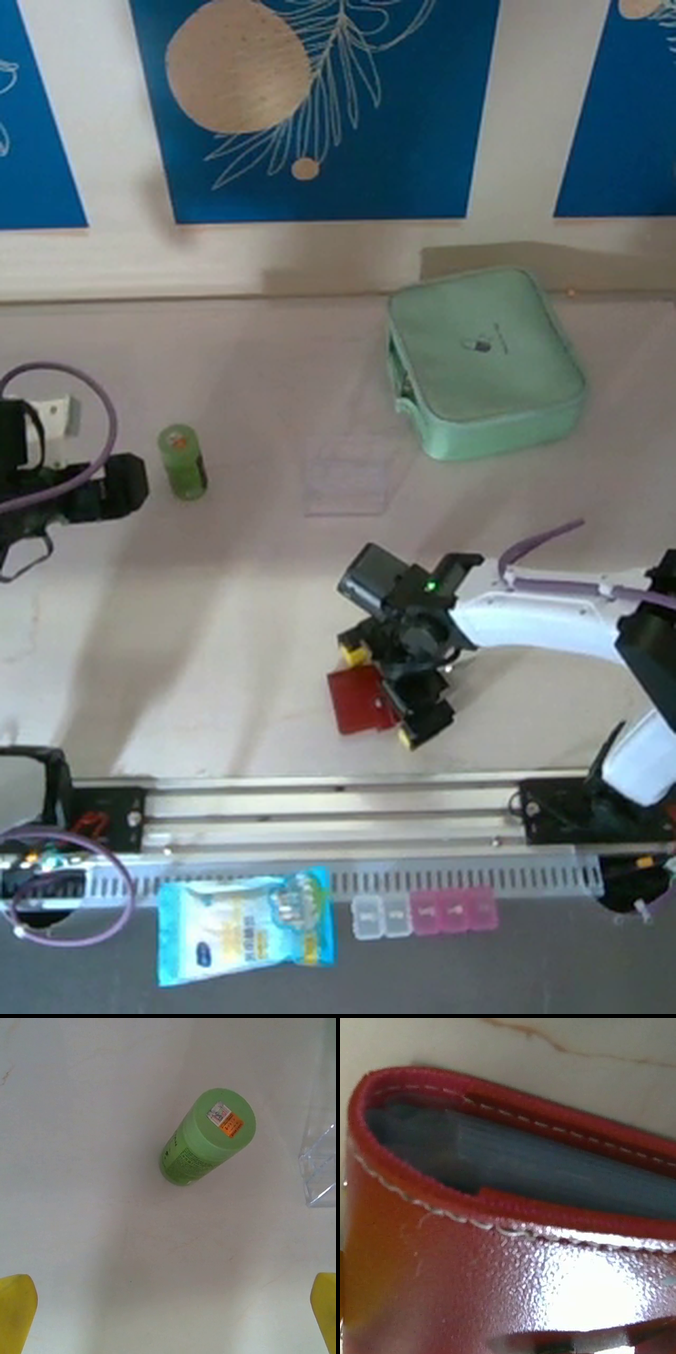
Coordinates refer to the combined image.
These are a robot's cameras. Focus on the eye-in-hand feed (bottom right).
Query: In this image, how far are the gripper's fingertips from the dark red card holder located at (534, 1279) (centimeters)? A rough figure will do. Say it as you would aloud.
Result: Four centimetres.
